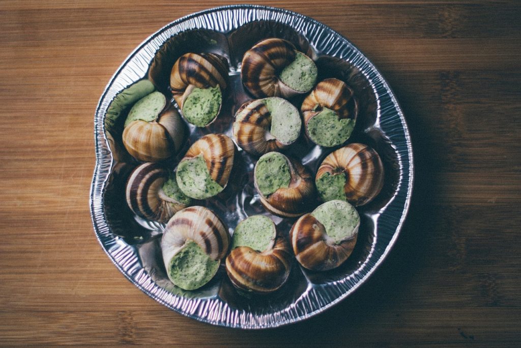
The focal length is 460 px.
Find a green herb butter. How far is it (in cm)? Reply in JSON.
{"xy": [192, 267], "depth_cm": 22.4}
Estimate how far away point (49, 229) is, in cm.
25.3
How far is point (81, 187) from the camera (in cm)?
25.2
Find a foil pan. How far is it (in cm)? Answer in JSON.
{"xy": [241, 192], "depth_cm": 24.2}
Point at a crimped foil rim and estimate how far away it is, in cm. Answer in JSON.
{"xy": [308, 298], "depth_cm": 22.2}
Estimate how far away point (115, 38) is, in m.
0.252
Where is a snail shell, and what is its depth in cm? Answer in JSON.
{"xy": [193, 246], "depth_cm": 22.2}
